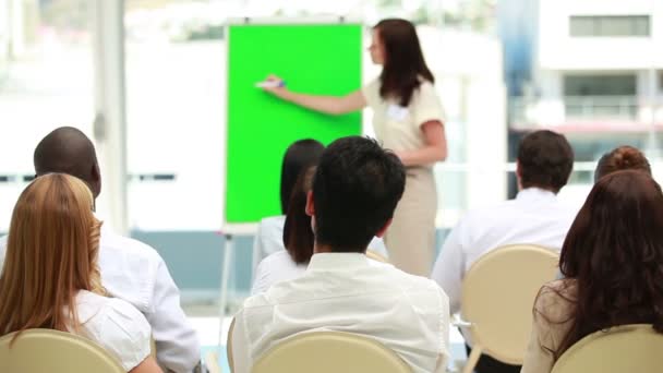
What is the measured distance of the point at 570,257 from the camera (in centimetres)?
342

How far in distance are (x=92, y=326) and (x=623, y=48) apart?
6986mm

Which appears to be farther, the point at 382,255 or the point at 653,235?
the point at 382,255

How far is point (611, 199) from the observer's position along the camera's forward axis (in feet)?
10.9

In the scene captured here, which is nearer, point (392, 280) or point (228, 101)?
point (392, 280)

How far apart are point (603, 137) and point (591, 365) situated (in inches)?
269

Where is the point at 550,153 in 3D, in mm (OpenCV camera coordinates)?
(730, -111, 5605)

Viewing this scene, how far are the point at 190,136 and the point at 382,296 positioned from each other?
6.95 meters

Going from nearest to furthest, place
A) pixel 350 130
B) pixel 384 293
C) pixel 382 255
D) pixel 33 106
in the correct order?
pixel 384 293 → pixel 382 255 → pixel 350 130 → pixel 33 106

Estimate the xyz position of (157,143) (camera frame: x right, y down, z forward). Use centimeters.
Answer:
(-105, -26, 1009)

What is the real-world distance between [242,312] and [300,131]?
504 cm

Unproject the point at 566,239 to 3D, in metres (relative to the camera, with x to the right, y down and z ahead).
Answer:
(0.48, 0.11, 3.43)

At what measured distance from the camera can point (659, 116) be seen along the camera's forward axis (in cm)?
995

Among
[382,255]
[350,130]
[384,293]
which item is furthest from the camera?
[350,130]

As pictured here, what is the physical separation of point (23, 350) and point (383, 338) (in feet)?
2.27

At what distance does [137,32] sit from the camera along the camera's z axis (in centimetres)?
999

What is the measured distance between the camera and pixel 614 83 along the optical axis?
9907 mm

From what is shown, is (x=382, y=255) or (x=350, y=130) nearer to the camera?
(x=382, y=255)

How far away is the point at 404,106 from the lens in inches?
295

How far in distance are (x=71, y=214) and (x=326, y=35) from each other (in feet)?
16.9

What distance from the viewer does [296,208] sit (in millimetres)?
4444

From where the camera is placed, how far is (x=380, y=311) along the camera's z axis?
3.22 meters

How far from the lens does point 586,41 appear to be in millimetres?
9975
